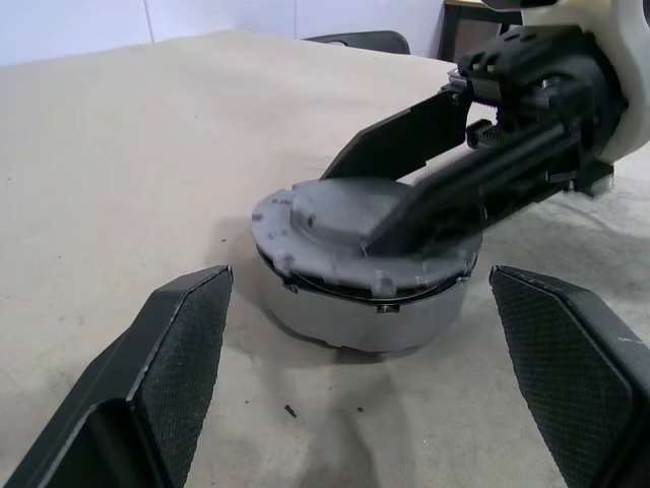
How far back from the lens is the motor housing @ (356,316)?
135 millimeters

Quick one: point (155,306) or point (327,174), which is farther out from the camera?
point (327,174)

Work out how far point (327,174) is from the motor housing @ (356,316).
72 millimeters

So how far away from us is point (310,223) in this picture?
149 millimeters

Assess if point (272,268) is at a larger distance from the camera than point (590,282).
no

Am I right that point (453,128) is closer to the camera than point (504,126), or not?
no

